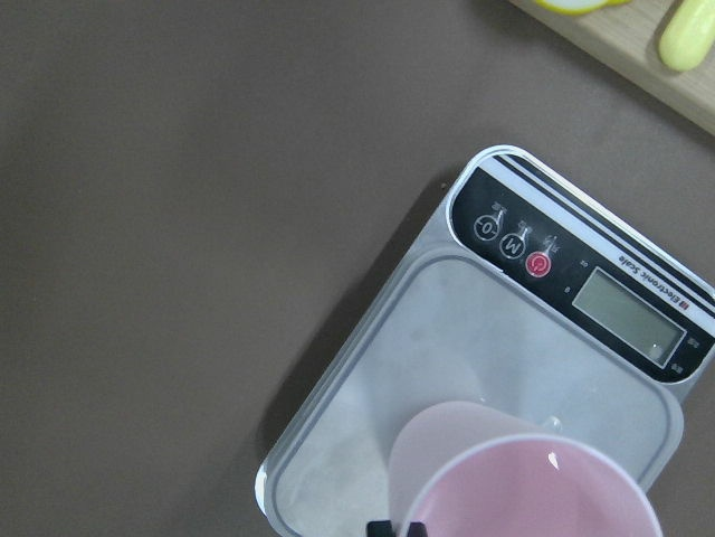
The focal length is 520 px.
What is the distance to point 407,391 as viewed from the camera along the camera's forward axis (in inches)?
8.70

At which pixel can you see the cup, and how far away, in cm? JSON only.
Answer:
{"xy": [525, 498], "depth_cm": 20.8}

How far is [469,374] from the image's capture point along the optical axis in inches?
8.75

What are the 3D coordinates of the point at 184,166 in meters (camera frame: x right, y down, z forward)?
(-0.083, -0.051, 0.249)

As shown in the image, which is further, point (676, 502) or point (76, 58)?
point (676, 502)

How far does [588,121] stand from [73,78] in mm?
250

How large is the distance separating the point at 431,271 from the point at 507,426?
6.9 centimetres

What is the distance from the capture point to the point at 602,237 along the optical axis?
9.39 inches

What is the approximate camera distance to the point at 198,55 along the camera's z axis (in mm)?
248

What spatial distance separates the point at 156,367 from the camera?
0.829ft

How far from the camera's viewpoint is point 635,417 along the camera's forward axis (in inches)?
8.91

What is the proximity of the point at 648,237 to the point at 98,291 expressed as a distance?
272 mm

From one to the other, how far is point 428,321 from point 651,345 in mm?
110

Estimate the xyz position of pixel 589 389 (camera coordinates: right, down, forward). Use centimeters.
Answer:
(10.0, 5.1, 22.5)

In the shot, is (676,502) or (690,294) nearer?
(690,294)

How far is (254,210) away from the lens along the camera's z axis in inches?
9.91

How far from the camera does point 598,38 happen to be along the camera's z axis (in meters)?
0.240
